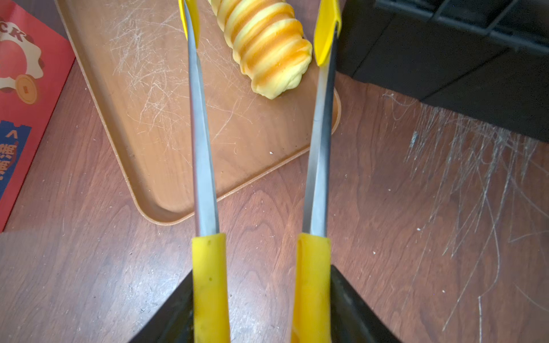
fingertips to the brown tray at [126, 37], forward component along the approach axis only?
The brown tray at [126, 37] lies ahead of the gripper tips, along the gripper axis, by 18.9 cm.
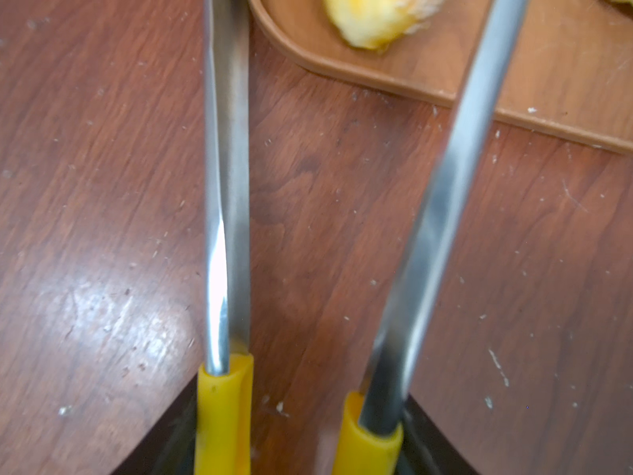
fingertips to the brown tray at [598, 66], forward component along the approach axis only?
The brown tray at [598, 66] lies ahead of the gripper tips, along the gripper axis, by 9.1 cm.
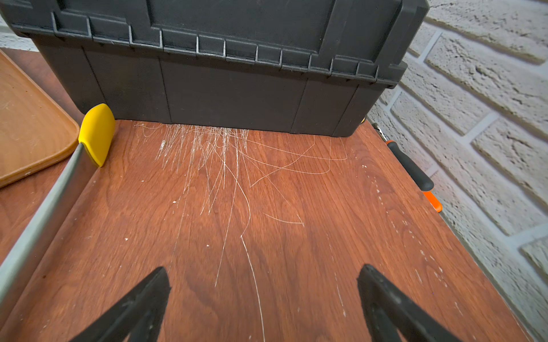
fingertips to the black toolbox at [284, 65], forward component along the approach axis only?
The black toolbox at [284, 65] lies ahead of the gripper tips, along the gripper axis, by 16.8 cm.
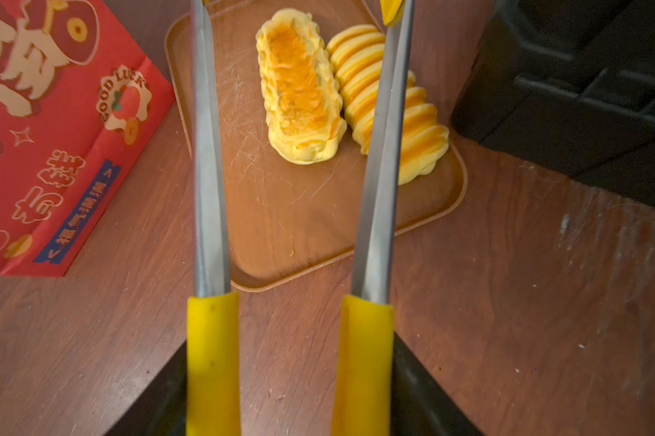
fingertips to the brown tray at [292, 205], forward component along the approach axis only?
The brown tray at [292, 205] lies ahead of the gripper tips, along the gripper axis, by 15.5 cm.
